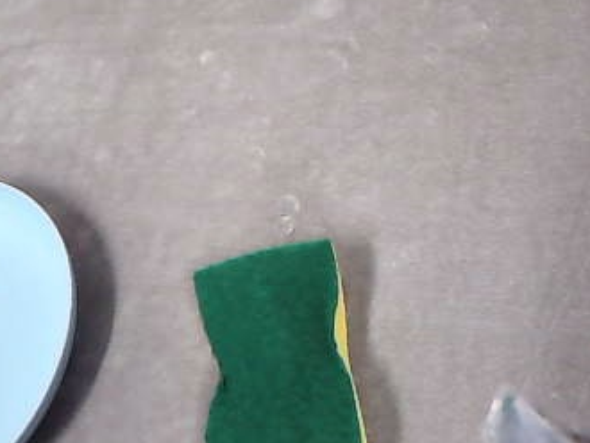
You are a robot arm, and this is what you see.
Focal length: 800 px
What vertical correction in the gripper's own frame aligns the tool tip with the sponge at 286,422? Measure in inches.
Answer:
Down 4.3 inches.
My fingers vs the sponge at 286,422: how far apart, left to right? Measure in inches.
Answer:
Right 1.0 inches.
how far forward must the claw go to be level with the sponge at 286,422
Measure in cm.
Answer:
16.5 centimetres.
